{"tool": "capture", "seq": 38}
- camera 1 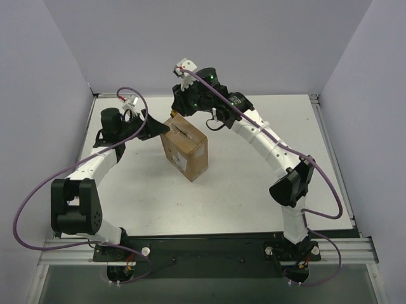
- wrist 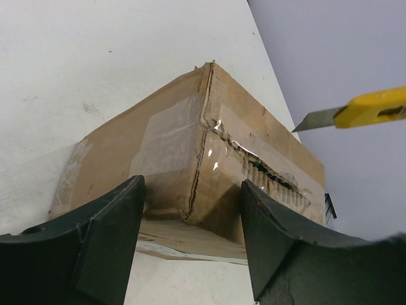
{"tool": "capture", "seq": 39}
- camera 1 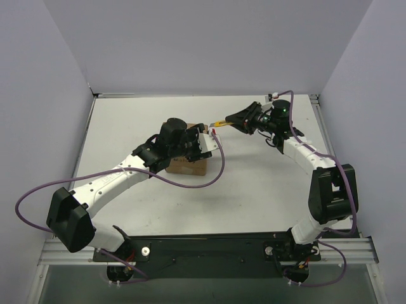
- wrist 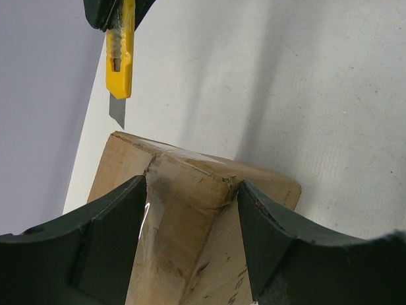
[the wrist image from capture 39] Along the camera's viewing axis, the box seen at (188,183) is 0.149 m out.
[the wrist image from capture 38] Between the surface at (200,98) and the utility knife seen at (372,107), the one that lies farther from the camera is the surface at (200,98).
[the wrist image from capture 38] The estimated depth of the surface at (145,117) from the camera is 0.191 m.
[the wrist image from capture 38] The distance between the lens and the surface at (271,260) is 0.081 m.
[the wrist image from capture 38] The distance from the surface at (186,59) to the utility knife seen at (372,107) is 0.415 m.
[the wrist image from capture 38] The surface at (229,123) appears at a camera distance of 0.155 m.
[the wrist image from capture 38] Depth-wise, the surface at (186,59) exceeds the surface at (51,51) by 0.186 m.
